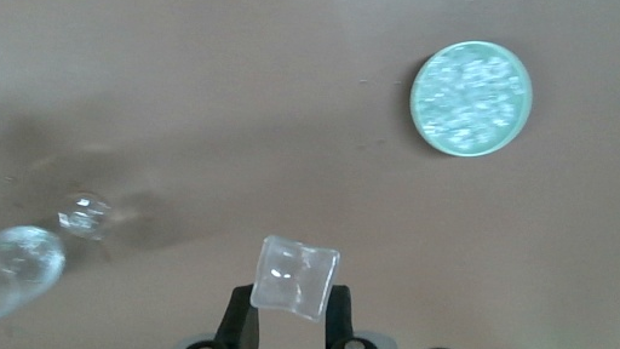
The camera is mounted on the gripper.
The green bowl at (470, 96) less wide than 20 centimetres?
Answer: Yes.
